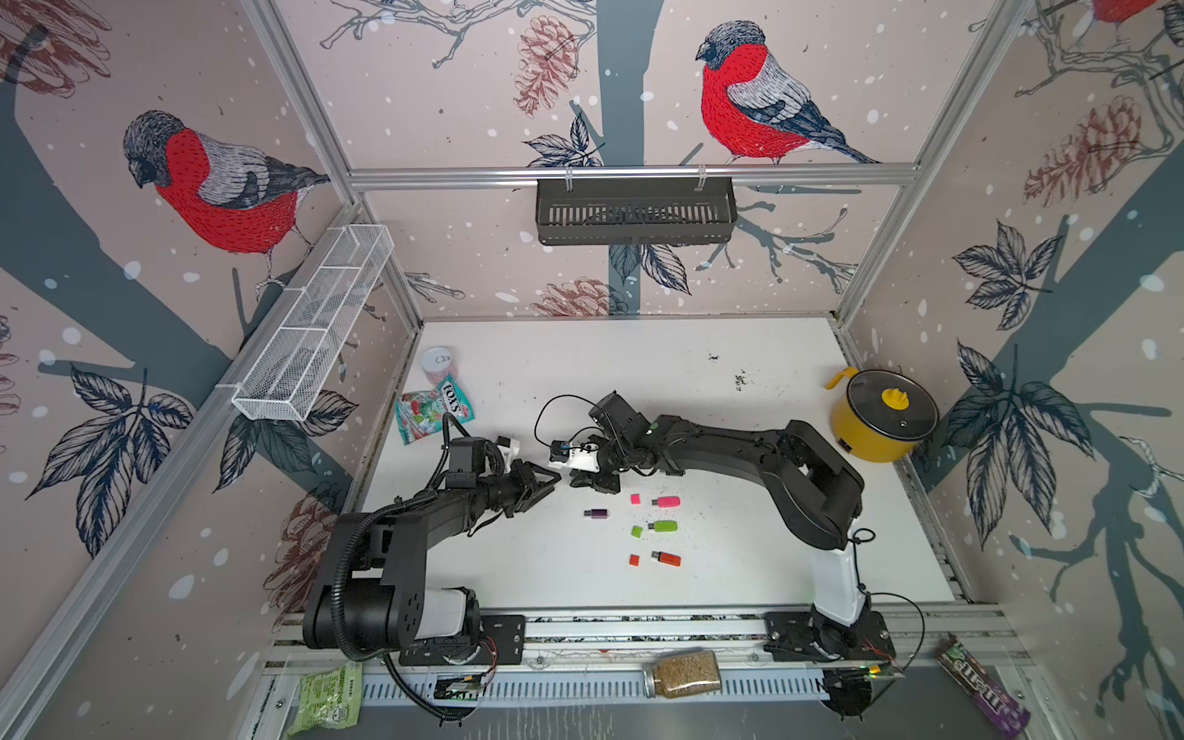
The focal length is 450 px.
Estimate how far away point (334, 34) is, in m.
0.78
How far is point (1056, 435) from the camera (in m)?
0.65
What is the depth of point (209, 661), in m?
0.64
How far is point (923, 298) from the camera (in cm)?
93.4
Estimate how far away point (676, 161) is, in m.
0.96
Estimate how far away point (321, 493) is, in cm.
88.0
